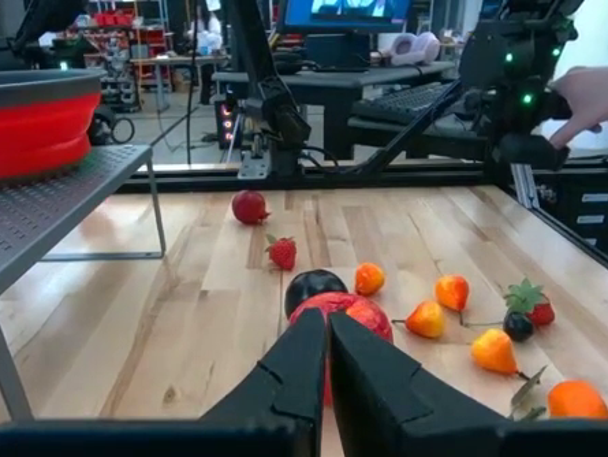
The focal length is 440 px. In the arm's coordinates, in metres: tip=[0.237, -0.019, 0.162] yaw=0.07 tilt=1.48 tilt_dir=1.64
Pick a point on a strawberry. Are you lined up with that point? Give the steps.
Strawberry: at (528, 301)
Going straight down, the gripper lands: below the picture
Error right in the picture ≈ 0.224 m
Error up in the picture ≈ 0.277 m
Picture right, in the arm's axes = (cos(yaw), sin(yaw)) = (cos(0.07), sin(0.07)) = (0.998, 0.070)
Picture up, in the arm's axes = (-sin(yaw), cos(yaw)) = (-0.070, 0.998)
Move = error right × picture right + error up × picture up = 0.224 × (0.998, 0.070) + 0.277 × (-0.070, 0.998) = (0.204, 0.292) m
Target = tip + move = (0.237, -0.019) + (0.204, 0.292) = (0.441, 0.273) m
Distance to move = √(0.204² + 0.292²) = 0.356 m
Lined up (within 0.02 m)? 0.356 ≥ 0.02, so no
